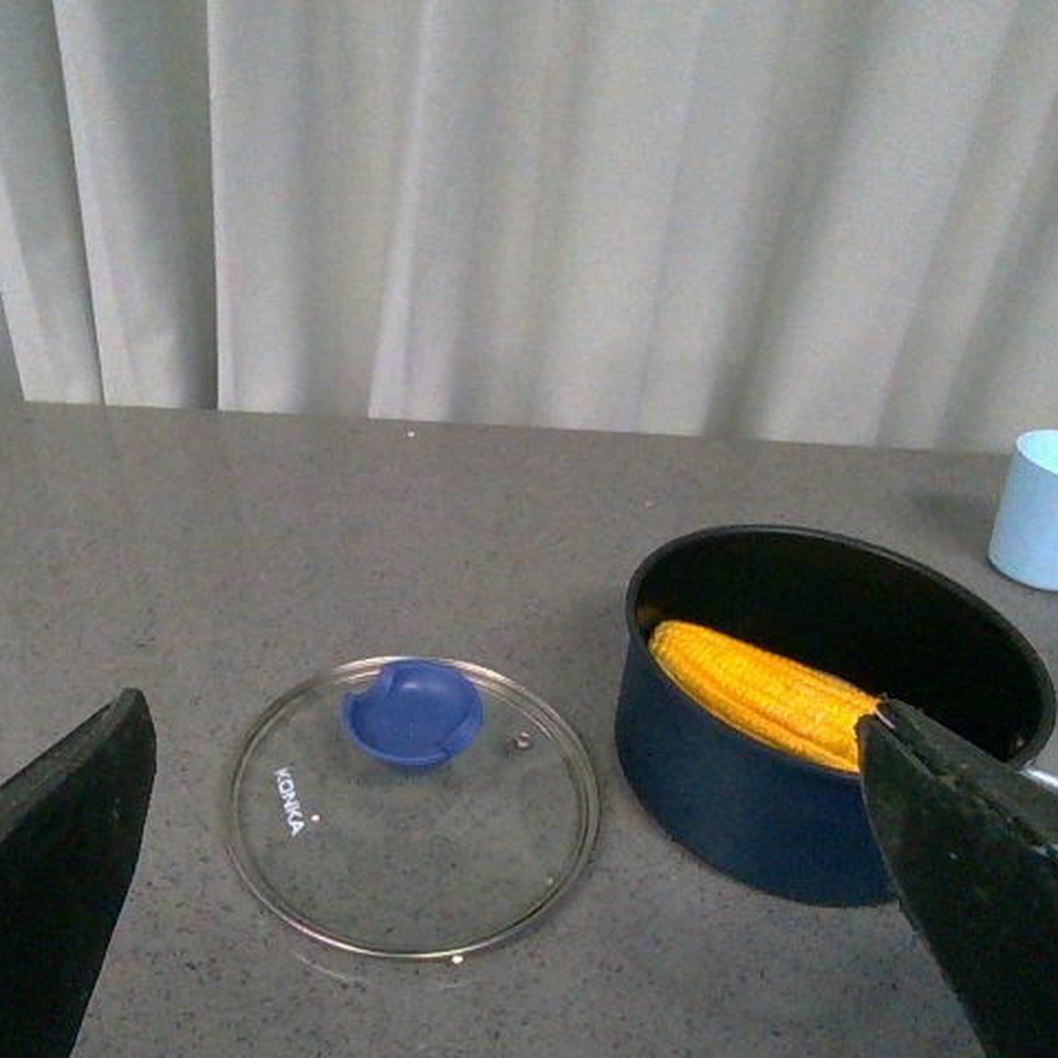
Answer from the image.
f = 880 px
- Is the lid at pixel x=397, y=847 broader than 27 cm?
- Nope.
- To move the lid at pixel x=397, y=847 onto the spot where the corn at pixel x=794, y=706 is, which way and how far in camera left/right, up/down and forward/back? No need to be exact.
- Right 16 cm / up 6 cm / back 2 cm.
